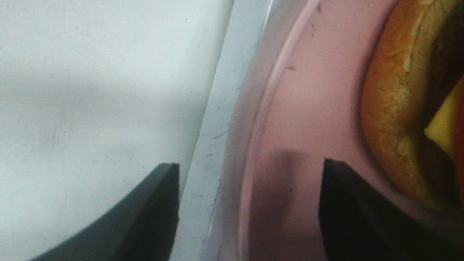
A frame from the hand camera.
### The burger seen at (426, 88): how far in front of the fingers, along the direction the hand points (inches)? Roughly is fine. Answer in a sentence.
The forward offset of the burger seen at (426, 88) from the gripper's fingertips along the tool axis is 2 inches.

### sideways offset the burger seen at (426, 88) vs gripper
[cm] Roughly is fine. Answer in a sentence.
Relative to the jaws, the side-to-side position of the burger seen at (426, 88) is 7 centimetres to the right.

